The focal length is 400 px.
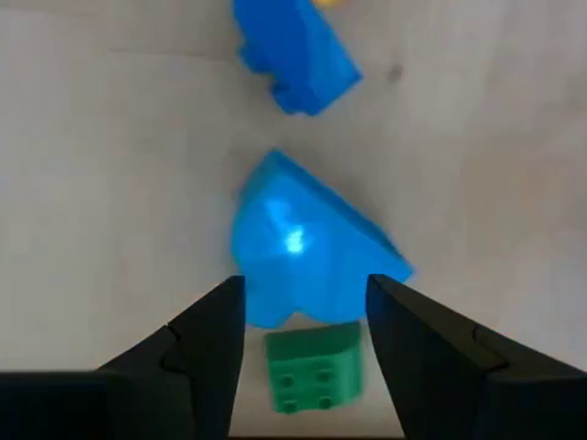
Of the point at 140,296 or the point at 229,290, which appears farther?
the point at 140,296

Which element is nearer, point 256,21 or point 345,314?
point 256,21

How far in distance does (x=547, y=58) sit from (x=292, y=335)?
0.496ft

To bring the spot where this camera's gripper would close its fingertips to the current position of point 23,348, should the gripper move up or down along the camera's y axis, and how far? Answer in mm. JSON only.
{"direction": "down", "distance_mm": 41}

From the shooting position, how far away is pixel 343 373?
177 millimetres

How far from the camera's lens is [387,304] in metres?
0.09

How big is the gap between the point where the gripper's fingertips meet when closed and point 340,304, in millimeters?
43

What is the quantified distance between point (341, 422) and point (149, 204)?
15.7 cm

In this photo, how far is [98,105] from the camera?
0.14 metres

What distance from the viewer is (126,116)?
0.465 ft

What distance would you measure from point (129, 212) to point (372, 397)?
15.6 cm

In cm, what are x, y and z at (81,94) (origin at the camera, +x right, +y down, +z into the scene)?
(-7.6, -4.5, 13.7)

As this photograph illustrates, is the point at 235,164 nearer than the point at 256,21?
No

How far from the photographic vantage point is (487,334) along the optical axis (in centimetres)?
7.1

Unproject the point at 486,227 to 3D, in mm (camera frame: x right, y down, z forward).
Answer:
(84, 4, 178)

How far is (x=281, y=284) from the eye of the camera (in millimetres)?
141

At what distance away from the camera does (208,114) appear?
0.476 feet

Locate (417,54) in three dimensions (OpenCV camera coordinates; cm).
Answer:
(4.4, -6.0, 14.6)

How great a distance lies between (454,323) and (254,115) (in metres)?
0.10

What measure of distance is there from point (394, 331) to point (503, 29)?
0.12 metres

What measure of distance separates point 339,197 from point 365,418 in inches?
5.24

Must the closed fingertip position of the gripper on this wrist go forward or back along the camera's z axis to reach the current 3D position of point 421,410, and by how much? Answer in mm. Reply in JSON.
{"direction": "back", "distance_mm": 33}

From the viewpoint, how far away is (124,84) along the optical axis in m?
0.14

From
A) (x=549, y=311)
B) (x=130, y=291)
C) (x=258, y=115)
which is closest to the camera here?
(x=258, y=115)

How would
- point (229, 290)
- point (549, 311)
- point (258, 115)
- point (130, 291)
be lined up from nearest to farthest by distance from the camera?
point (229, 290), point (258, 115), point (130, 291), point (549, 311)

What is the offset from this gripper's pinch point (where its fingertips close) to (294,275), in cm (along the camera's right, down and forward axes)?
(-0.3, 0.0, 3.0)

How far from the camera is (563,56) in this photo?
0.500 ft
